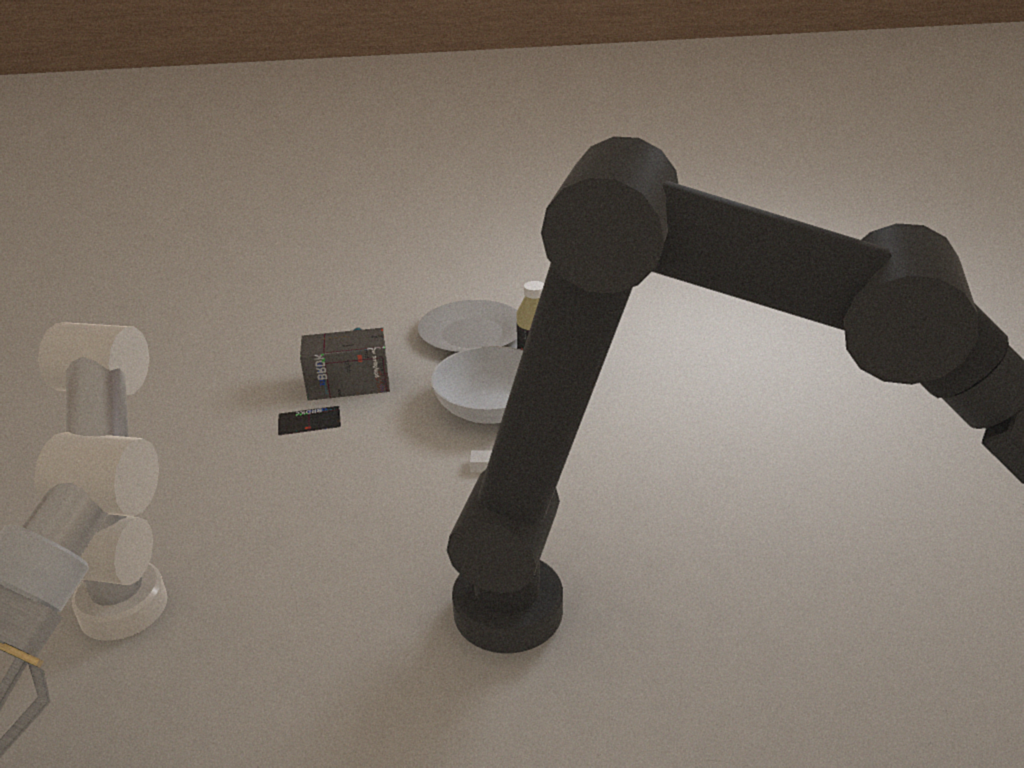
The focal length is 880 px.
(1) What's the depth of the bowl at (477, 382) in this frame? A rough figure will do.
Solution: 1.3 meters
(2) What's the depth of the plate at (469, 325) in this frame? A rough figure will do.
Solution: 1.4 meters
(3) What's the depth of the card at (309, 420) in this frame? A rough figure will do.
Solution: 1.2 meters
